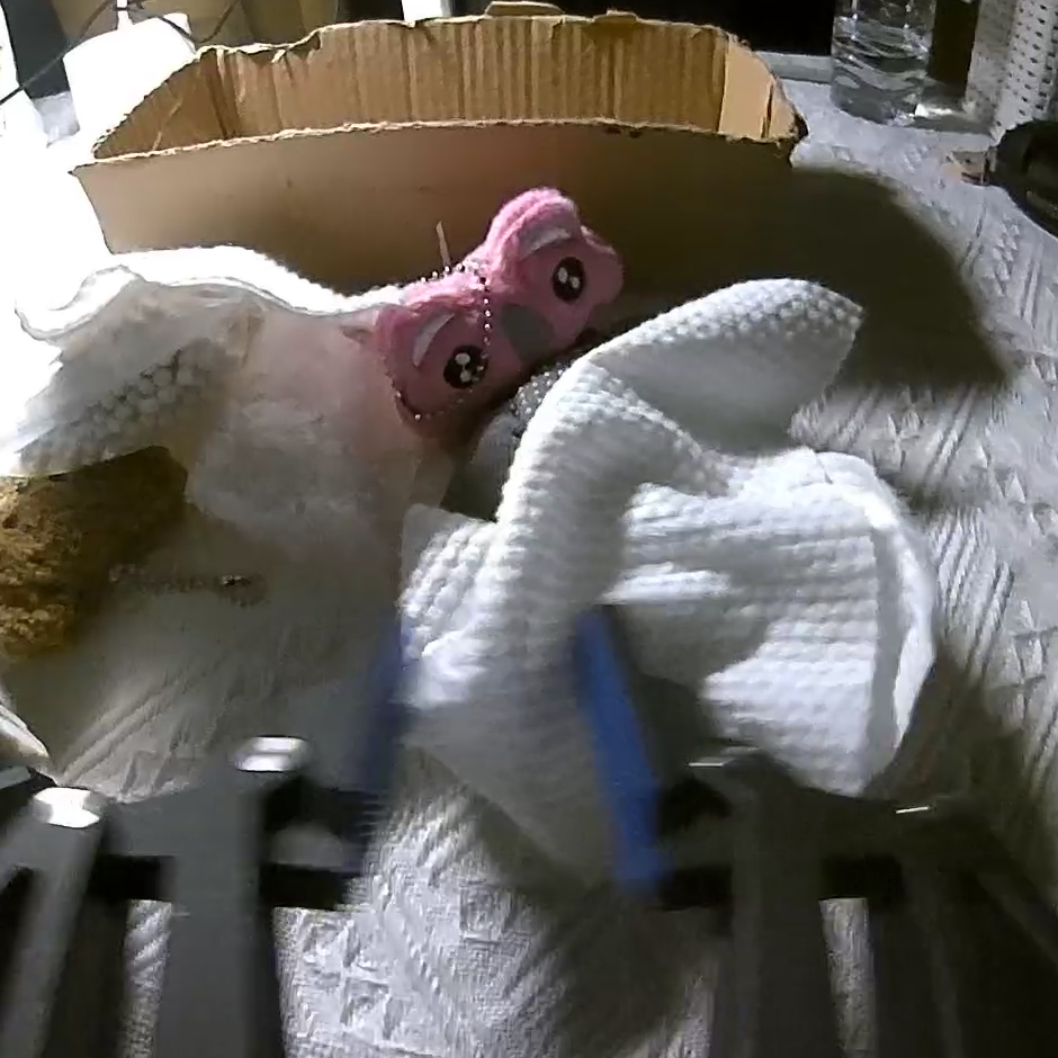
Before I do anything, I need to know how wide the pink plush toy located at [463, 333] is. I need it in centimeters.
~3.4 cm

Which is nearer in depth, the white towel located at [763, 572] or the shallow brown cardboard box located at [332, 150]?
The white towel

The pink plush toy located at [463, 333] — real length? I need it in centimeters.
~6.9 cm

